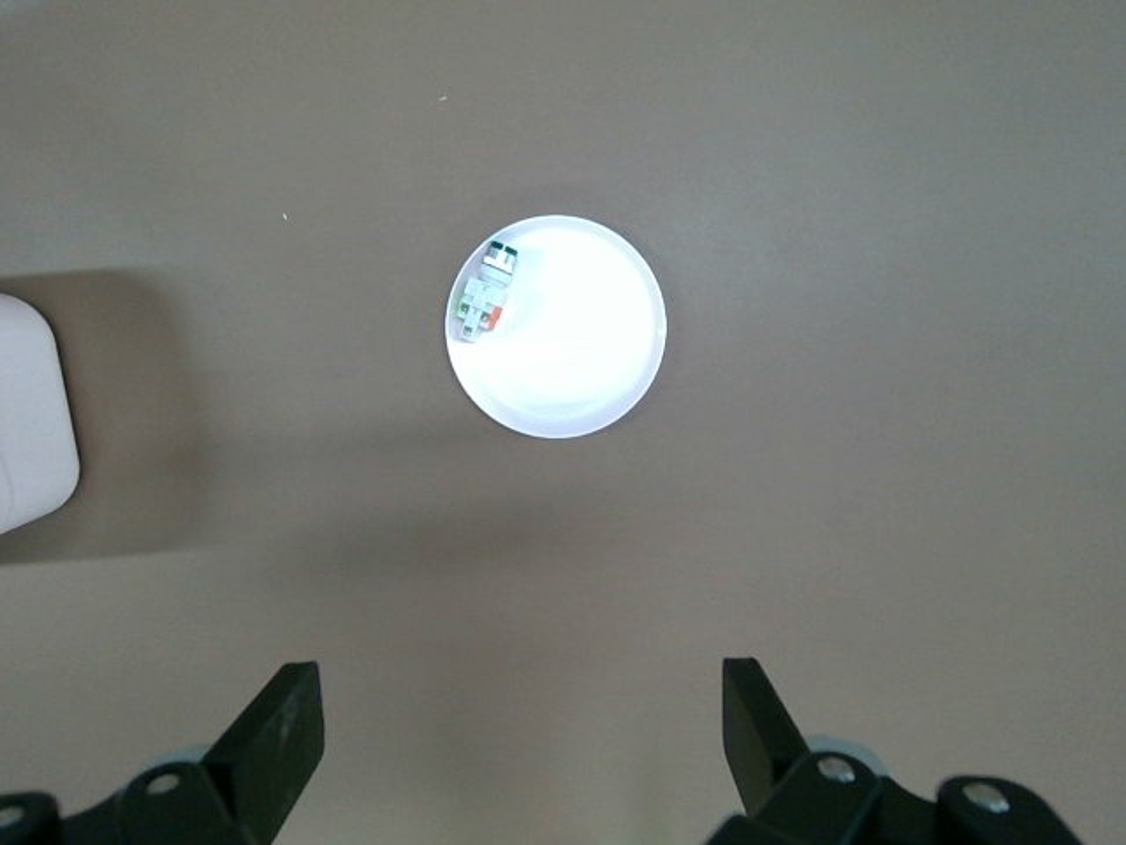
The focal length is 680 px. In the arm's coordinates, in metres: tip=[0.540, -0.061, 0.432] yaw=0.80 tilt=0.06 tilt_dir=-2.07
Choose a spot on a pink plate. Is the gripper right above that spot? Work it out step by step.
Pink plate: pixel (588, 361)
Going straight down, the gripper lands at: (576, 431)
Error right in the image ~ 0.009 m
Error up in the image ~ 0.058 m
Image right, in the arm's axes = (cos(yaw), sin(yaw)) = (cos(0.80), sin(0.80)) = (0.697, 0.717)
Image up, in the arm's axes = (-sin(yaw), cos(yaw)) = (-0.717, 0.697)
Move = error right * image right + error up * image up = 0.009 * (0.697, 0.717) + 0.058 * (-0.717, 0.697) = (-0.035, 0.047) m
Goal = tip + move = (0.540, -0.061) + (-0.035, 0.047) = (0.505, -0.014) m
Length of the move = sqrt((-0.035)**2 + 0.047**2) = 0.059 m
Lined up (within 0.02 m)? 0.059 >= 0.02, so no
